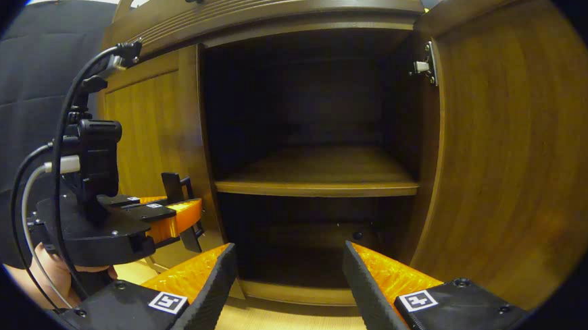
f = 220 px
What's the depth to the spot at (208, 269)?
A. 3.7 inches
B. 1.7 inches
A
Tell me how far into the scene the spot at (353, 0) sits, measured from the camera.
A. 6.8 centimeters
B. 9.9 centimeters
A
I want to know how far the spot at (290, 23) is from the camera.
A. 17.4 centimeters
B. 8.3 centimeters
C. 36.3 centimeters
B
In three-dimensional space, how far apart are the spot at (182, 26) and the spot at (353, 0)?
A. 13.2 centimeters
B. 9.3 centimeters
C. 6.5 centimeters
B
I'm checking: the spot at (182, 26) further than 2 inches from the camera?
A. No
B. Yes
B
